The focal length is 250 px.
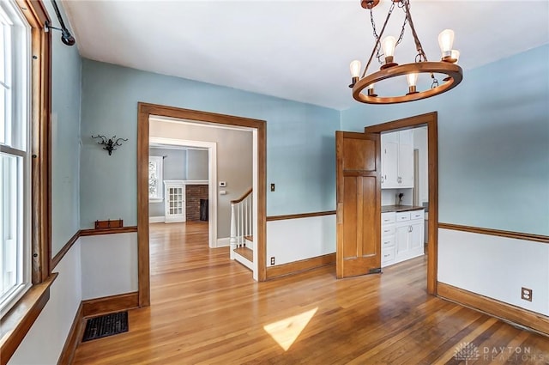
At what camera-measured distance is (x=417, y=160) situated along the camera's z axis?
5.49m

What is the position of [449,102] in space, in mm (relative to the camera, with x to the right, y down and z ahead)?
(1931, -878, 2801)

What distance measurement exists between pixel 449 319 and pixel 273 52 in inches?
117

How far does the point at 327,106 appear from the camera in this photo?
395cm

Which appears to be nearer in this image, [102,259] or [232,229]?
[102,259]

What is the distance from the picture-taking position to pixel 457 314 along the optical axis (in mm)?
2475

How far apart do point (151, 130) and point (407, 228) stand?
16.1 feet

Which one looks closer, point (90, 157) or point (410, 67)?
point (410, 67)

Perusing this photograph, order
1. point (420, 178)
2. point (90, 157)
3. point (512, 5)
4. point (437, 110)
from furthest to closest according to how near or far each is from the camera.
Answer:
point (420, 178) > point (437, 110) > point (90, 157) > point (512, 5)

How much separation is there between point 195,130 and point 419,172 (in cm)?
476

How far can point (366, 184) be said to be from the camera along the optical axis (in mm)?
3604

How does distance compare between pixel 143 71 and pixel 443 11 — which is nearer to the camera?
pixel 443 11

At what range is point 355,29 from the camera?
1.95 m

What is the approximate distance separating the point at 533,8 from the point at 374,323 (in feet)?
8.70

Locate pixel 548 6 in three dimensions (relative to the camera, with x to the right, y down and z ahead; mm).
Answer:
(1826, -1172, 1695)

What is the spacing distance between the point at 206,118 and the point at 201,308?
6.77ft

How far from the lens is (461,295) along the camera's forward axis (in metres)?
2.68

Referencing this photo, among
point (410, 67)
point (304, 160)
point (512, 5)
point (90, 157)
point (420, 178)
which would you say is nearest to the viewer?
point (410, 67)

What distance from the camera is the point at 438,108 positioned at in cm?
290

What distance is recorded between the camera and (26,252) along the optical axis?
45.5 inches

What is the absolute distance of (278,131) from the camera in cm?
351

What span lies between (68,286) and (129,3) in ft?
6.56

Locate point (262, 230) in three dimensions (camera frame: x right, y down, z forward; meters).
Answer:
(-0.15, 0.63, 3.35)
